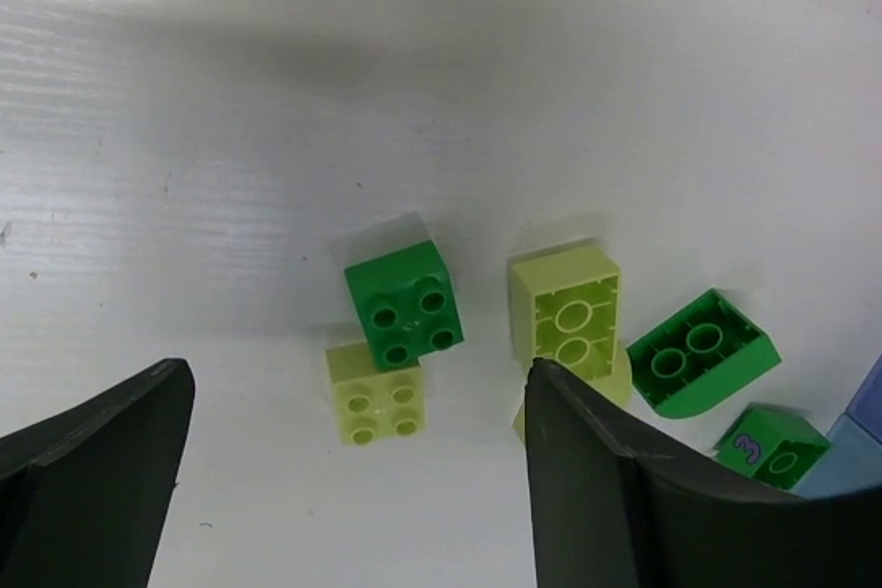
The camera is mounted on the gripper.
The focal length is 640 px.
| the green square brick at column 707, row 350 grip opening | 47 millimetres |
| the green square brick at column 707, row 350 z distance from camera | 236 millimetres |
